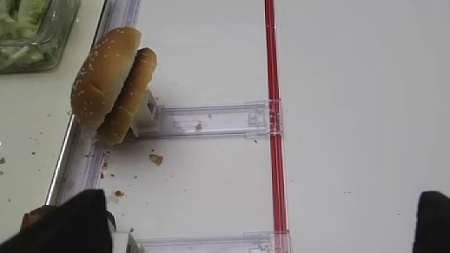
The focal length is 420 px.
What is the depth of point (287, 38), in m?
0.470
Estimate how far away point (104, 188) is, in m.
0.370
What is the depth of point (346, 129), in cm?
39.7
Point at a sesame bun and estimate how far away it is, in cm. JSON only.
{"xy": [99, 82], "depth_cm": 31.8}
